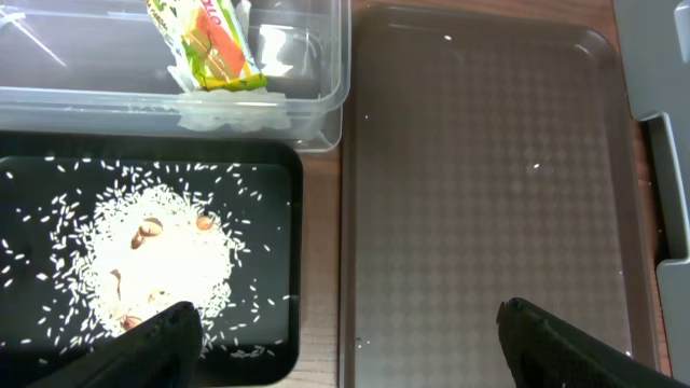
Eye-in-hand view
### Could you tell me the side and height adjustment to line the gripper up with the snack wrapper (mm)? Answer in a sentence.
The offset is 108 mm to the left and 73 mm up.

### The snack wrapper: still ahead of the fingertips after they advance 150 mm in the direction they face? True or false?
true

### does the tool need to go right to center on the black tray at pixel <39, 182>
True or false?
false

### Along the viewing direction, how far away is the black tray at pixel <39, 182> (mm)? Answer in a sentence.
That's 293 mm.

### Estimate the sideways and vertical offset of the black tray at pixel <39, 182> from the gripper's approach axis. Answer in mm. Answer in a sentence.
The sideways and vertical offset from the gripper's axis to the black tray at pixel <39, 182> is 261 mm to the left and 48 mm down.

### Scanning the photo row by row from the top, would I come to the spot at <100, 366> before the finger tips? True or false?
False.

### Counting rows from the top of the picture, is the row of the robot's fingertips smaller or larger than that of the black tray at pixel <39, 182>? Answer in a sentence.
The row number is larger for the robot's fingertips.

